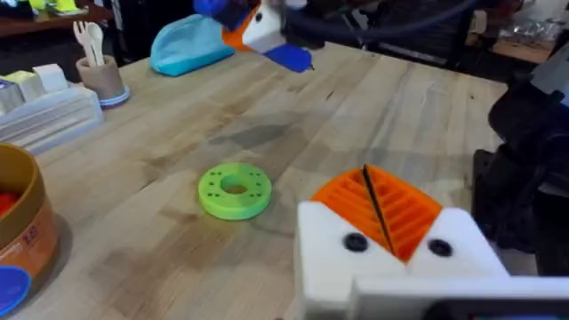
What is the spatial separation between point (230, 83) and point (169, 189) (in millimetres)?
333

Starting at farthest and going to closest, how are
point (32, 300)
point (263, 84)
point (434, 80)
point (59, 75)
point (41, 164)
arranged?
point (434, 80)
point (263, 84)
point (59, 75)
point (41, 164)
point (32, 300)

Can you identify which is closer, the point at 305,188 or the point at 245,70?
the point at 305,188

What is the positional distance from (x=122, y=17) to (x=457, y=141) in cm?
272.0

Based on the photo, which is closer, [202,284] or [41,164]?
[202,284]

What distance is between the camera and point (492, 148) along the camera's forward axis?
21.78 inches

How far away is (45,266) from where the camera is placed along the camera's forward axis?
28.4cm

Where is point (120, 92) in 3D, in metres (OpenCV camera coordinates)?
(-0.279, -0.121, 0.558)

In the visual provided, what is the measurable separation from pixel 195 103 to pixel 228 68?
0.178 m

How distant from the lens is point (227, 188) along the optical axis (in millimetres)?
411

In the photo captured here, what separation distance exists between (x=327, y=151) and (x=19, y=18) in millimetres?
1356

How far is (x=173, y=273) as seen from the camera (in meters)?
0.314

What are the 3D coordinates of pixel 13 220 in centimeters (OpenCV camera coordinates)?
(-19.6, 4.1, 23.7)

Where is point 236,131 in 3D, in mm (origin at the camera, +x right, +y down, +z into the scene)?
(-75, -52, 527)

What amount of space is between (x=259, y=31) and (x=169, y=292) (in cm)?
27.5

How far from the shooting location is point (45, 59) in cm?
255.8

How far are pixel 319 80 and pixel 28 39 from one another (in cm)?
281.7

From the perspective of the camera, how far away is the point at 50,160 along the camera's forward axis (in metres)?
0.431

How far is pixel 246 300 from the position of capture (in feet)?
0.981

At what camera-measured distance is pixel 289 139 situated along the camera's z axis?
521 millimetres

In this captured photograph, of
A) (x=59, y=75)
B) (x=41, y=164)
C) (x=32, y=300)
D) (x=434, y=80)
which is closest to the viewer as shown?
(x=32, y=300)

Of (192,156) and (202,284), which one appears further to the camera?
(192,156)

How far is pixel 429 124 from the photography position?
0.601 m
